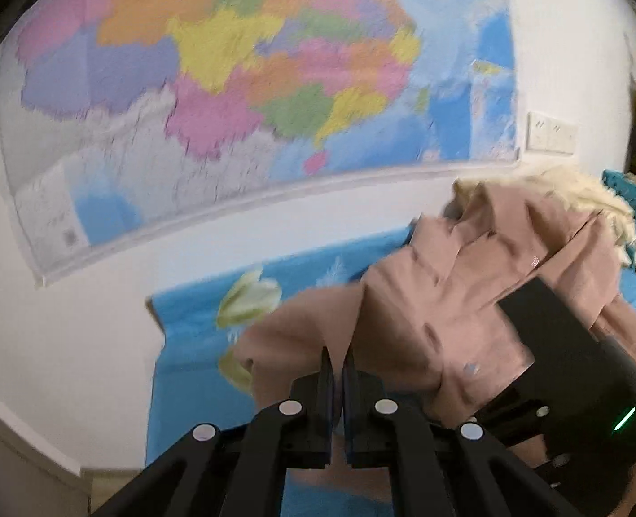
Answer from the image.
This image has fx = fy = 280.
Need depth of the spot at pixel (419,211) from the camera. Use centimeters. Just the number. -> 44.6
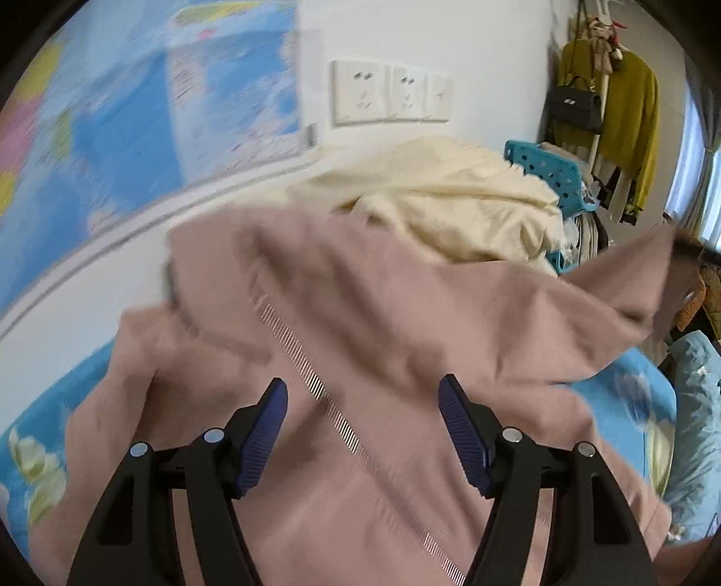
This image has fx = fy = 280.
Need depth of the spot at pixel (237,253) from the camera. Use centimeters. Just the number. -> 19.3
